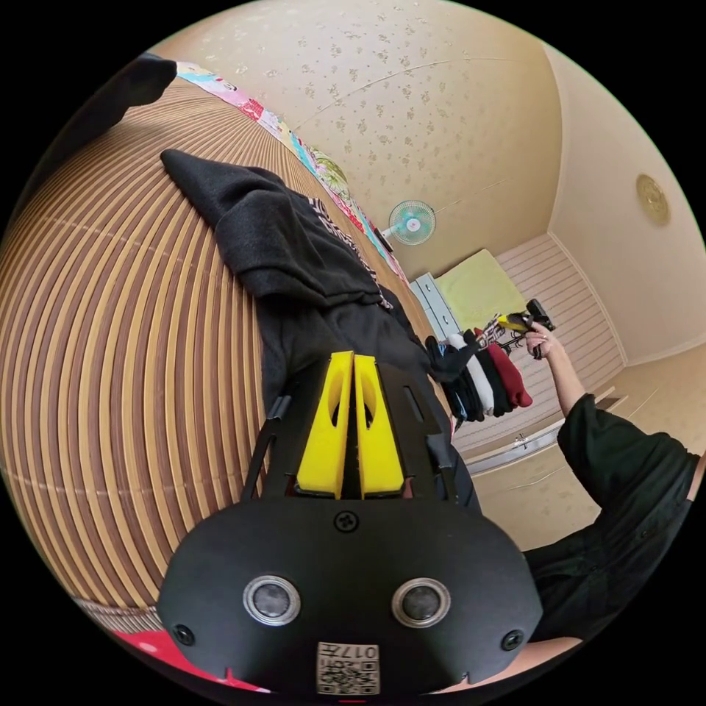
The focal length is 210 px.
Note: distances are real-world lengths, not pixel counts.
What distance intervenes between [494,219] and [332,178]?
2266mm

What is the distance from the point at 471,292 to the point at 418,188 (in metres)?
1.529

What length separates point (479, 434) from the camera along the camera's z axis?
2.516 meters

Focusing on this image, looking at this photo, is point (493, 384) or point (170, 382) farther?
point (493, 384)

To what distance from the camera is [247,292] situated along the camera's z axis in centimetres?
14.2

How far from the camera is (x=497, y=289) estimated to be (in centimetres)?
229.1

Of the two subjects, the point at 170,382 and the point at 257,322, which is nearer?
the point at 170,382

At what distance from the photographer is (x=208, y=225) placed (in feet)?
0.399

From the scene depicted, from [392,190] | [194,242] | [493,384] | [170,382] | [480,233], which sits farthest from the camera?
[480,233]

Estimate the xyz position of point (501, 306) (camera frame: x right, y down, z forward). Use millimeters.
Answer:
(1877, -692, 2251)

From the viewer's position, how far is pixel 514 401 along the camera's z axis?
757 millimetres

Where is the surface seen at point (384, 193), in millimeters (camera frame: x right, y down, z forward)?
(257, -1511, 1519)

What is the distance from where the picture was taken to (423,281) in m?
2.672

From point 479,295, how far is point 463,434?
193.2cm

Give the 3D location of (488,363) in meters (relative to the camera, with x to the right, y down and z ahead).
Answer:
(0.607, 0.017, 0.845)

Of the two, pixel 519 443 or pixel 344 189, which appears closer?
pixel 344 189

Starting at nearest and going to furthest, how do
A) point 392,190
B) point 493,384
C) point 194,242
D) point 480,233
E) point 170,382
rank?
point 170,382 < point 194,242 < point 493,384 < point 392,190 < point 480,233

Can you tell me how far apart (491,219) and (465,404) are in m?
2.599

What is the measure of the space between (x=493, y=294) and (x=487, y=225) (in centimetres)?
93.0

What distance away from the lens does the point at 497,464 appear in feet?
5.333

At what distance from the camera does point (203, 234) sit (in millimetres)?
115

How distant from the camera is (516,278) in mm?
2472

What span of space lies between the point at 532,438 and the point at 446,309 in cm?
180.4
